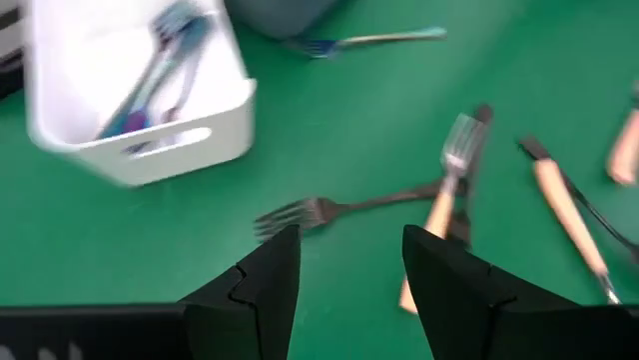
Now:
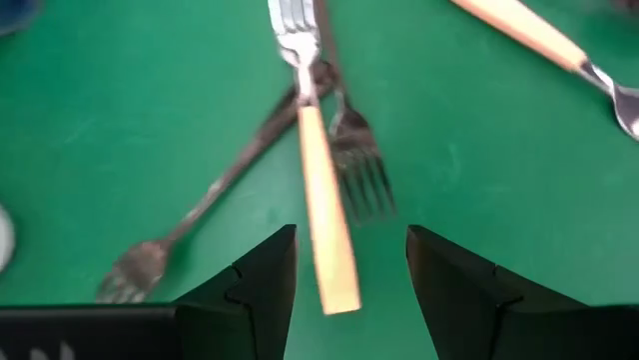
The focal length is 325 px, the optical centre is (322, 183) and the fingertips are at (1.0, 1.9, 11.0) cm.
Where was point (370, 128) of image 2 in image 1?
[470, 229]
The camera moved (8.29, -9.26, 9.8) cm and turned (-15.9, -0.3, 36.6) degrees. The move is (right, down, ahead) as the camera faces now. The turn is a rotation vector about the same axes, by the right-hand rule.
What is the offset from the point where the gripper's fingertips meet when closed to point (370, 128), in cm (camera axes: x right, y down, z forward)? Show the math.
Same point in image 1: (470, 229)
Lens distortion: small
With the camera's turn undone = (470, 229) rotated by (15.9, 0.3, -36.6) degrees = (447, 42)
Parallax in y = 42 - 128 = -86 px
Pixels from centre = 42 - 183 = -141 px
Depth = (focal length × move down - pixels from centre × move ahead) / parallax = (325 × (-9.26) - (-141) × 9.8) / (-86) = (-3009.5 - (-1381.8)) / (-86) = -1627.7 / (-86) = 18.9 cm
Right of the camera = (x - centre x) × depth / focal length = (370 - 322) × 18.9 / 325 = 2.8 cm
Down from the camera = (y - centre y) × depth / focal length = (128 - 183) × 18.9 / 325 = -3.2 cm
From the fingertips = (right, down, depth) - fingertips = (2.8, -3.2, 18.9) - (1.0, 1.9, 11.0) = (1.8, -5.1, 7.9) cm
Is that point where the fingertips would close? no
